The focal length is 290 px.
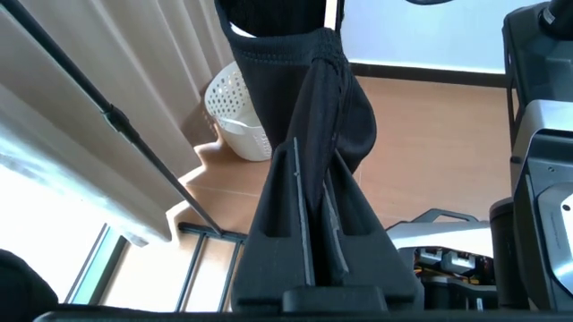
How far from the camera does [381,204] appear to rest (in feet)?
4.043

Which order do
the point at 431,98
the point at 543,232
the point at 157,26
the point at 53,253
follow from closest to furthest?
the point at 543,232 < the point at 157,26 < the point at 53,253 < the point at 431,98

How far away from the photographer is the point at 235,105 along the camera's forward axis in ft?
4.603

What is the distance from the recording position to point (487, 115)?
4.532ft

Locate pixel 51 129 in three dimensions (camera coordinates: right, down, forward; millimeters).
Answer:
(-539, -74, 668)

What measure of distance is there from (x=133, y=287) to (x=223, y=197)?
527 mm

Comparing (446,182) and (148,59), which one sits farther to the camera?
(446,182)

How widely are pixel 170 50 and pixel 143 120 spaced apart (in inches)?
9.89

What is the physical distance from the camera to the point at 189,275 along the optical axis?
119.8 cm

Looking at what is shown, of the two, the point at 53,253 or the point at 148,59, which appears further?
the point at 53,253

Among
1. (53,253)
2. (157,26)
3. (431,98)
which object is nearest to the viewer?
(157,26)

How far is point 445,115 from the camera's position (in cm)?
140.9

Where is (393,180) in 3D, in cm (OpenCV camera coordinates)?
(48.4, 8.4, 127.7)

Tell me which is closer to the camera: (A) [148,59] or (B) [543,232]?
(B) [543,232]

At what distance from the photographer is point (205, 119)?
1311mm

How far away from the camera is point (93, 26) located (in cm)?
69.9

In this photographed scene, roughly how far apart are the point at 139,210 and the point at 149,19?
0.608 meters

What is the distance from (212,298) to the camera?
115.5 cm

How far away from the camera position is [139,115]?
36.42 inches

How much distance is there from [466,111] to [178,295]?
155.8 centimetres

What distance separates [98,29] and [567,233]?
95.3cm

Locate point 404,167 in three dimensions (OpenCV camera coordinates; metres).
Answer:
(0.541, 0.029, 1.300)

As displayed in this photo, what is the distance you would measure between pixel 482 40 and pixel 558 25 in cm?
107.2
